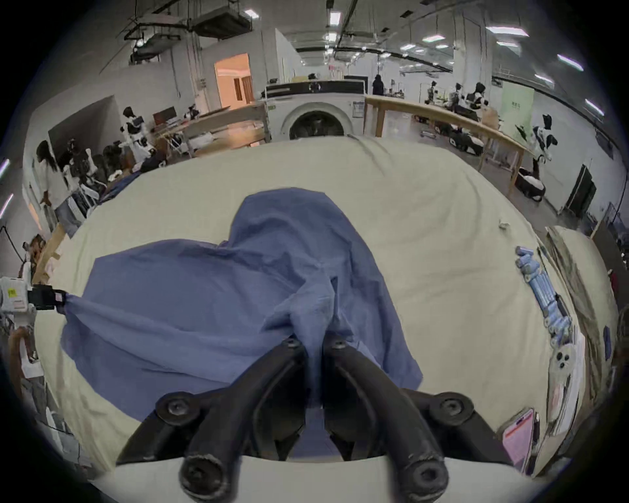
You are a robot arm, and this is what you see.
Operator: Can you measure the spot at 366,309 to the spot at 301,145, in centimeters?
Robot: 62.5 centimeters
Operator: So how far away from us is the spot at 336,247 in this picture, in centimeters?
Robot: 24.6 centimeters
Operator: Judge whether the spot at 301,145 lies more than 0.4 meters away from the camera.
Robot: yep
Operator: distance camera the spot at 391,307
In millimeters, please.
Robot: 186 millimeters
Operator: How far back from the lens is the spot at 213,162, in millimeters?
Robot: 595 millimeters
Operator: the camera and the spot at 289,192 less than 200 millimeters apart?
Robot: nope
